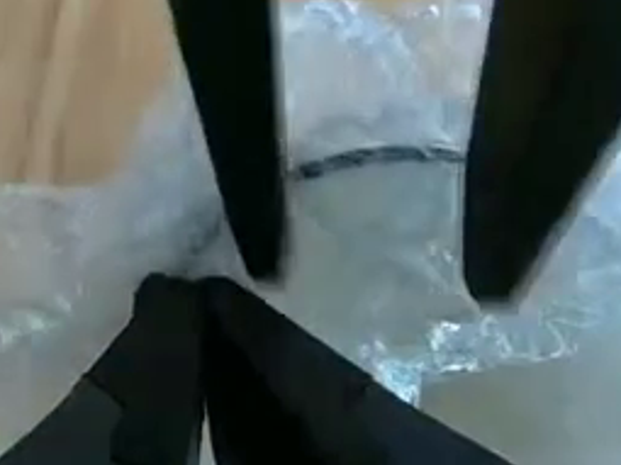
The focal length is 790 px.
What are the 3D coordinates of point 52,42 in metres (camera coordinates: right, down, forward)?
(-0.056, -0.042, 0.164)

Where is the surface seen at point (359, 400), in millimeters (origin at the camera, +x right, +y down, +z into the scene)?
(4, 15, 74)

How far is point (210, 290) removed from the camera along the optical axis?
99mm

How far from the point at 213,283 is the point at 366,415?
37 mm

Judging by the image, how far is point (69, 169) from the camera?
0.169m

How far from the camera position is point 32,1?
0.531ft

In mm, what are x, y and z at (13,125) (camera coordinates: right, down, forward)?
(-65, -23, 164)

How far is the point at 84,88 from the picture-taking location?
16.8 cm

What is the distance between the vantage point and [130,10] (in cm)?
16.9

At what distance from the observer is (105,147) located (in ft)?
0.559

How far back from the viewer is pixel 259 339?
85 mm

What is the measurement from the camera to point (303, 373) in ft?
0.255

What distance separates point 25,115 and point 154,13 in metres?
0.037

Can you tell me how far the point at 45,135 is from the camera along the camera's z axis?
0.167 meters
